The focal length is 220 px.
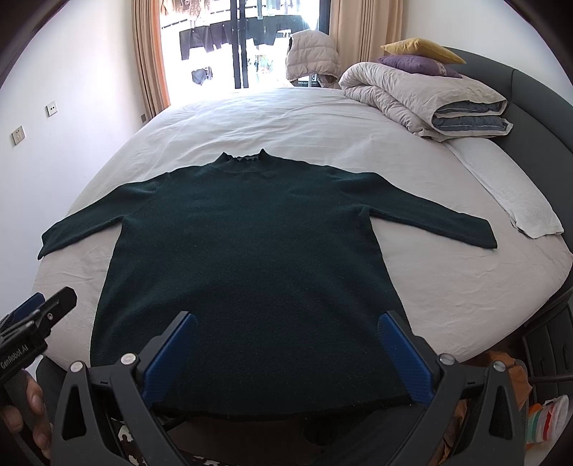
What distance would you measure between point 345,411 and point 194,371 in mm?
167

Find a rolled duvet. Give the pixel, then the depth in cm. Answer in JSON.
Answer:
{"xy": [430, 104], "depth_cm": 58.7}

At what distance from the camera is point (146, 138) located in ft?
2.081

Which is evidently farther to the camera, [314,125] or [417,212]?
[314,125]

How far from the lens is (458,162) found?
615 millimetres

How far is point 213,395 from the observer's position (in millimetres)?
180

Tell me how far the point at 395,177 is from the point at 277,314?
1.450 feet

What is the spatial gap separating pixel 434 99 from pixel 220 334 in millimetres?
1018

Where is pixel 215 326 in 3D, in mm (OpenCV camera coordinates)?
(-81, 89, 230)

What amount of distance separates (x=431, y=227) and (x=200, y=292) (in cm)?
41.0

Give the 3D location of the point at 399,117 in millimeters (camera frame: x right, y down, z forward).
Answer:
(527, -613, 794)

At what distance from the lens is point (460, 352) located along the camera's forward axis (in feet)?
0.677

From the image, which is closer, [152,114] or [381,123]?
[381,123]

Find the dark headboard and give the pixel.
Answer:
[537,97]

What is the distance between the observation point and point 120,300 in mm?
236

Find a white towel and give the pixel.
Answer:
(519, 201)

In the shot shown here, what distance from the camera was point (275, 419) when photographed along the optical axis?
172mm

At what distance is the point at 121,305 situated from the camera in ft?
0.763

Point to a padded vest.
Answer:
[312,57]

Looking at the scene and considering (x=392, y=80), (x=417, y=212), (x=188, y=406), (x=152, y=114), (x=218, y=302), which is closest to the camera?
(x=188, y=406)

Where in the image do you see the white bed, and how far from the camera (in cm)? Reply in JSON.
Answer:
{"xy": [448, 287], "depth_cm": 27.8}

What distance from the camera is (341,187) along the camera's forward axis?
41.0 centimetres

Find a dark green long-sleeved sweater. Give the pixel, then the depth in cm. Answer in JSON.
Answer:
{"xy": [251, 258], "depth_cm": 29.4}
